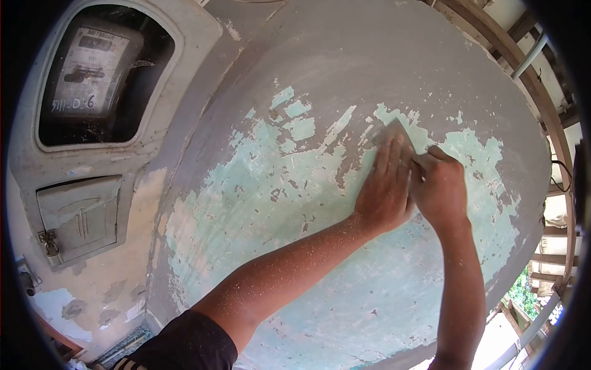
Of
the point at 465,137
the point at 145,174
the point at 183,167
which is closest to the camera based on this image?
the point at 465,137

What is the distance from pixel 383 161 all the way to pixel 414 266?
243 mm

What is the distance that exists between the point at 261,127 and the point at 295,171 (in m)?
0.127

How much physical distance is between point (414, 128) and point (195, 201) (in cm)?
57.4

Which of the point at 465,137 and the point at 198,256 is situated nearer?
the point at 465,137

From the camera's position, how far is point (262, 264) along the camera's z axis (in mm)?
249

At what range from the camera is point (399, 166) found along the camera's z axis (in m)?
0.287

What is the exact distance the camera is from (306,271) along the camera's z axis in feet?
0.840

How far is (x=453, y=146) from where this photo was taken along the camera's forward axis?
0.284 m

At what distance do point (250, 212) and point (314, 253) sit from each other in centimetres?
21.7

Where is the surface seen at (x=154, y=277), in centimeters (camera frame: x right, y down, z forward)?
(-71.5, 45.4, 67.3)

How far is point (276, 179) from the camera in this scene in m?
0.407

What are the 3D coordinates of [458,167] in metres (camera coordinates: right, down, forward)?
(0.215, -0.027, 0.183)

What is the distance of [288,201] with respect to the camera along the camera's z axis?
402mm

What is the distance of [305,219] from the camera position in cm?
39.5

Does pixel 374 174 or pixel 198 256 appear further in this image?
pixel 198 256

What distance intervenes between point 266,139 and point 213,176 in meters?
0.176

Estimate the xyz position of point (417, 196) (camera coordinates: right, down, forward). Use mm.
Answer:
(176, 14, 237)

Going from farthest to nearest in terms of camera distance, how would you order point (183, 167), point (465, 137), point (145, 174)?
point (183, 167), point (145, 174), point (465, 137)

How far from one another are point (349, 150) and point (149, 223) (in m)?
0.683

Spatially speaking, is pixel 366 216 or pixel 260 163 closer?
pixel 366 216

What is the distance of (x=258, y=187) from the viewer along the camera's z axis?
16.63 inches

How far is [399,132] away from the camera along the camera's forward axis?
30.6 centimetres
